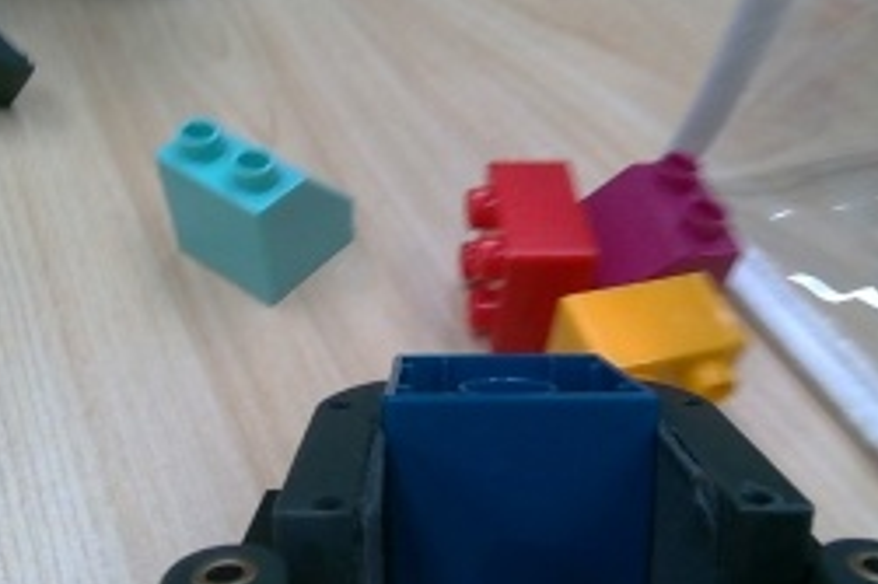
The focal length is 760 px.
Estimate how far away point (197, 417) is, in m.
0.161
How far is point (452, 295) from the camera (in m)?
0.188
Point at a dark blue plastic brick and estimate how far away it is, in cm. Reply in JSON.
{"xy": [519, 494], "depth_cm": 8.5}
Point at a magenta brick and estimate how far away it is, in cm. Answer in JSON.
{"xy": [659, 222], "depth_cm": 16.8}
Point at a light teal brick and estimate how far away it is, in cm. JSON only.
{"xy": [246, 208], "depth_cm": 16.0}
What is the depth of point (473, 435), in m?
0.085
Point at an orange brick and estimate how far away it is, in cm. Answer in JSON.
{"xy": [652, 333], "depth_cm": 14.3}
